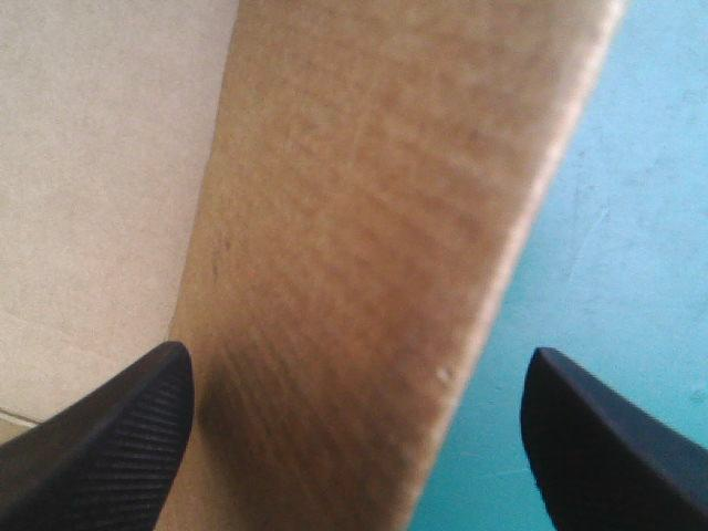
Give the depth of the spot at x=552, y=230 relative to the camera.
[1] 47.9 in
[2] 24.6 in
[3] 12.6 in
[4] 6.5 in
[4]
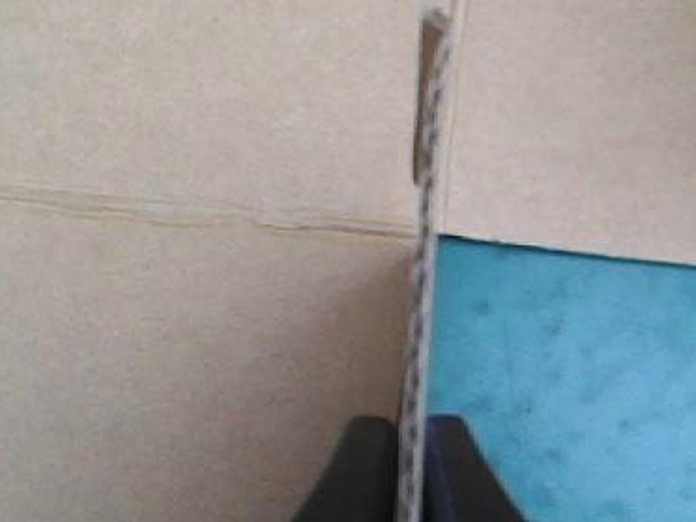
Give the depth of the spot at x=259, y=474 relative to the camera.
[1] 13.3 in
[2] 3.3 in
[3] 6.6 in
[3]
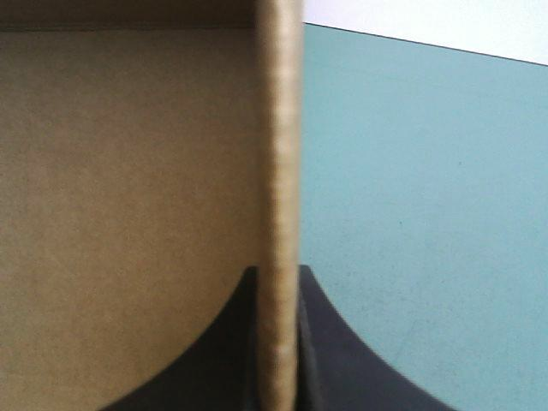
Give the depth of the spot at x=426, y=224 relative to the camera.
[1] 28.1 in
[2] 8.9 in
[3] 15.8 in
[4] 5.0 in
[3]
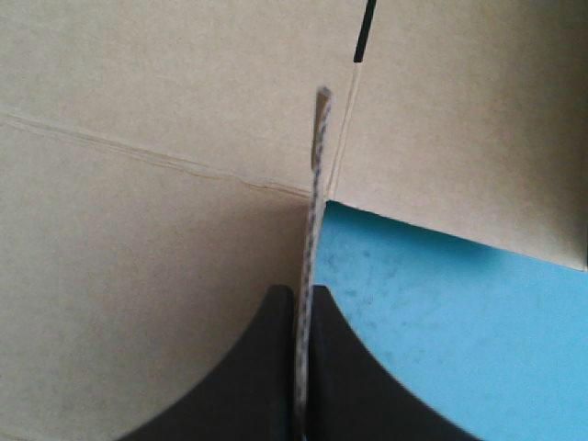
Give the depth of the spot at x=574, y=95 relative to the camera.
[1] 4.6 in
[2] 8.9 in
[2]
